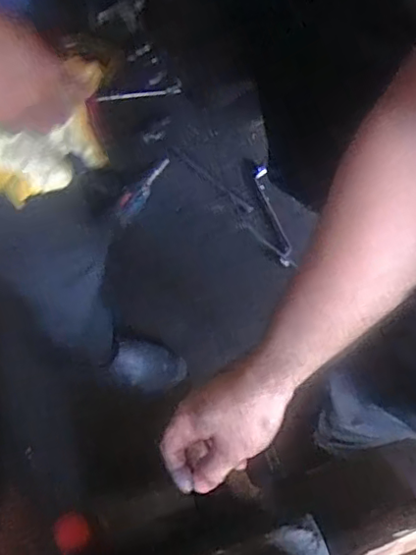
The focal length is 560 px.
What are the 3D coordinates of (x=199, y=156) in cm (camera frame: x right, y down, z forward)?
(-2.2, -31.0, 141.8)

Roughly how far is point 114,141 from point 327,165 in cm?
64.6

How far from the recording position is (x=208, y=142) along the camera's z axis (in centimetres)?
142.3

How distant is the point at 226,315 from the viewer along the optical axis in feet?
4.331

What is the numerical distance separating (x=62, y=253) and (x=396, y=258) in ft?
3.399

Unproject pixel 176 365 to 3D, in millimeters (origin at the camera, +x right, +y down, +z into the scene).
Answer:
(-66, 175, 1155)

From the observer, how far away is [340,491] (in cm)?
112.4

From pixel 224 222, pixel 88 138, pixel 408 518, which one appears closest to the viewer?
pixel 88 138

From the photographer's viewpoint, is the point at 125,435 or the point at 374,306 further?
the point at 125,435

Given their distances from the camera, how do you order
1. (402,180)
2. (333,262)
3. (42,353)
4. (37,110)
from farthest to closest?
(42,353)
(37,110)
(333,262)
(402,180)

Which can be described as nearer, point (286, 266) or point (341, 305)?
point (341, 305)

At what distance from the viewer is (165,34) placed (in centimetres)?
106.9

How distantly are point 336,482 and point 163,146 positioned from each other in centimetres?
85.3

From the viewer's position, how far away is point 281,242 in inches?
51.73

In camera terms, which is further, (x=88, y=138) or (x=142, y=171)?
(x=142, y=171)

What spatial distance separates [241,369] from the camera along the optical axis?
0.447 meters

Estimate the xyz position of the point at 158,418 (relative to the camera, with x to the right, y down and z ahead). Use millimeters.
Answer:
(-102, 282, 1165)

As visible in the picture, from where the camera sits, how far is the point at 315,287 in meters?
0.406

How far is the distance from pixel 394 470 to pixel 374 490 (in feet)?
0.181

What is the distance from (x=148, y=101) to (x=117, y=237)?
360 millimetres

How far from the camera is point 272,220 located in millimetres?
1328

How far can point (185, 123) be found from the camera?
4.540 feet

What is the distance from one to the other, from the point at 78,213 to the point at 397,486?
0.881 metres
